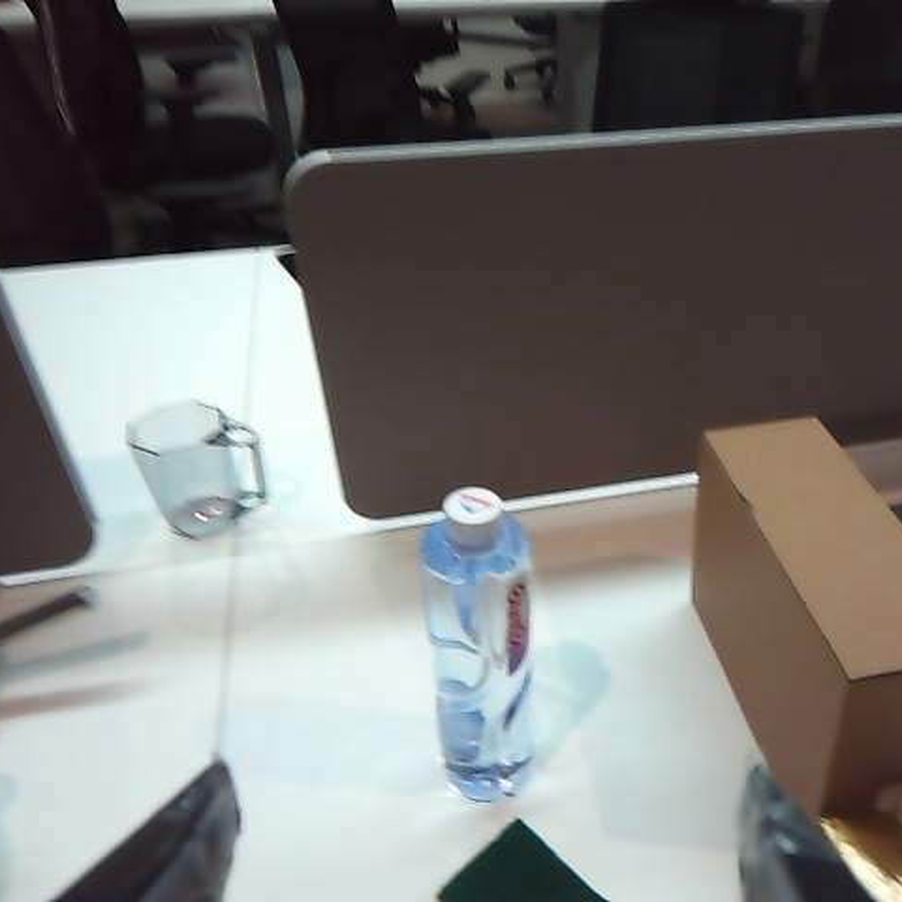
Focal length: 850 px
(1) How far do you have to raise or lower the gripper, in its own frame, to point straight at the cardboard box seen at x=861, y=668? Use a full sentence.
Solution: The gripper's vertical error to the cardboard box seen at x=861, y=668, expressed in its own frame, is 23.8 centimetres down.
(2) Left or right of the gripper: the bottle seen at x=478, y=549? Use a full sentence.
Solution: The lateral correction needed for the bottle is to the left.
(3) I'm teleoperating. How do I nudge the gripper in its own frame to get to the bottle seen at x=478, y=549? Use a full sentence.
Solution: In the end effector's own frame, reaching the bottle seen at x=478, y=549 takes a move of 4.2 centimetres left, 19.2 centimetres down and 31.6 centimetres forward.
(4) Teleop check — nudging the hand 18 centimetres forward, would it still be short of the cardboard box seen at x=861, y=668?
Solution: Yes.
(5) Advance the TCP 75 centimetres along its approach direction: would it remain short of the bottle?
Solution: No.
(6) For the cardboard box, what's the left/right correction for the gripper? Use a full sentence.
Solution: The left-right offset of the cardboard box with respect to the end effector is 16.2 centimetres right.
